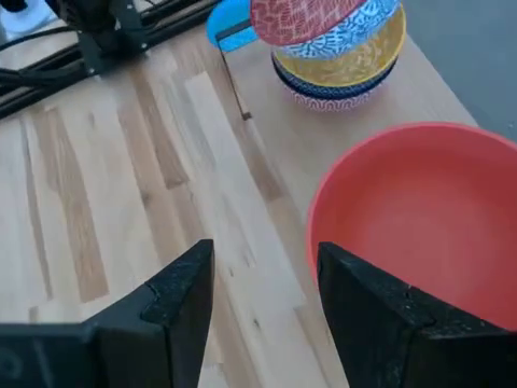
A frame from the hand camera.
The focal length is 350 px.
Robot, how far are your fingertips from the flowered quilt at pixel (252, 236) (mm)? I can't spot any flowered quilt.
Locate a red bowl with one point. (446, 227)
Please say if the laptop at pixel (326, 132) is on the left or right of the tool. The camera can't see the laptop from here.
